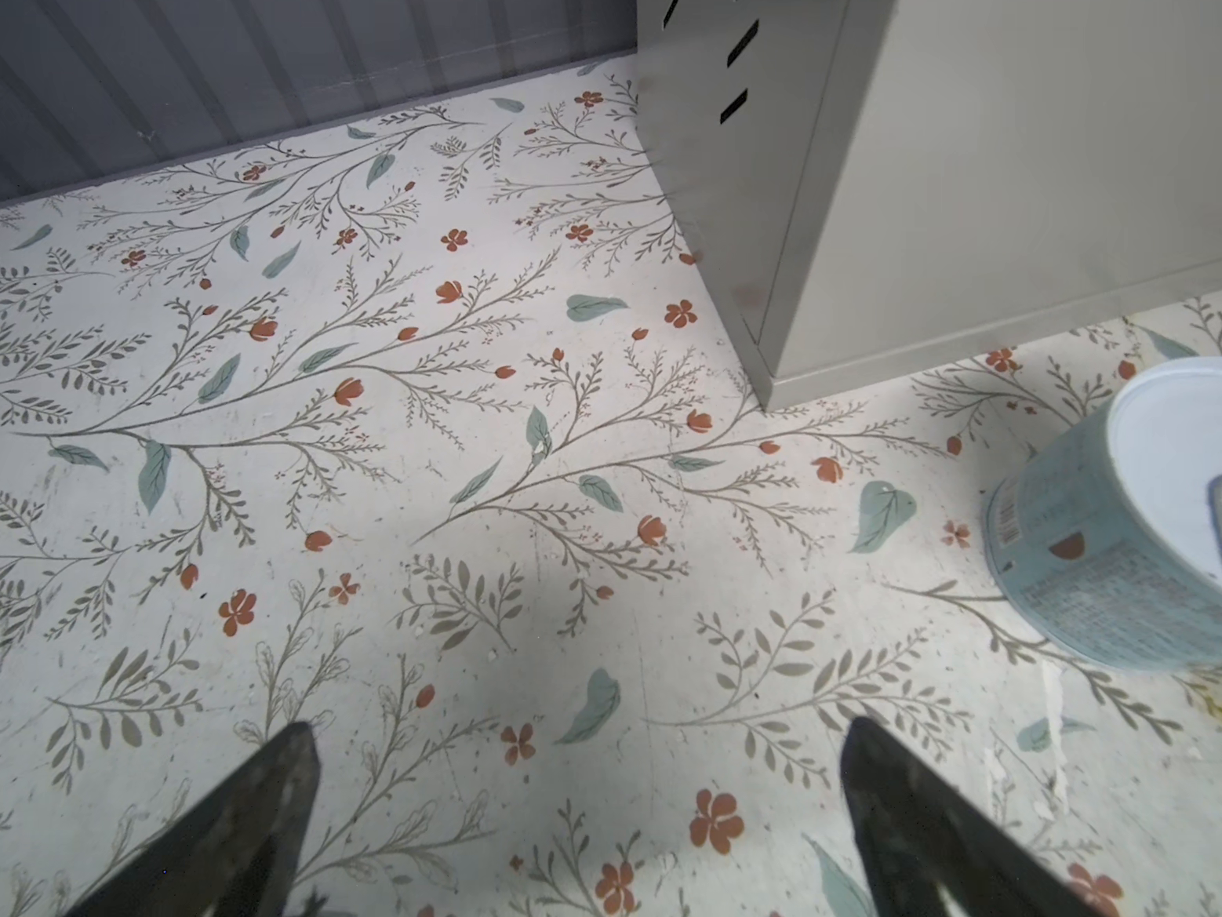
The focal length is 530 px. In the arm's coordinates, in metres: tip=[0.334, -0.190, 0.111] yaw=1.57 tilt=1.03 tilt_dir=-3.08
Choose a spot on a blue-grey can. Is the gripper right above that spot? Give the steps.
Blue-grey can: at (1153, 527)
Spot straight below the gripper: (604, 775)
Offset right in the image ~ 0.147 m
Offset up in the image ~ 0.047 m
Image right, in the arm's axes = (cos(yaw), sin(yaw)) = (cos(1.57), sin(1.57)) = (0.001, 1.000)
Image up, in the arm's axes = (-sin(yaw), cos(yaw)) = (-1.000, 0.001)
Move = offset right * image right + offset up * image up = 0.147 * (0.001, 1.000) + 0.047 * (-1.000, 0.001) = (-0.047, 0.147) m
New position = tip + move = (0.334, -0.190) + (-0.047, 0.147) = (0.287, -0.043) m
Length of the move = sqrt((-0.047)**2 + 0.147**2) = 0.154 m
Lined up (within 0.02 m)? 0.154 >= 0.02, so no
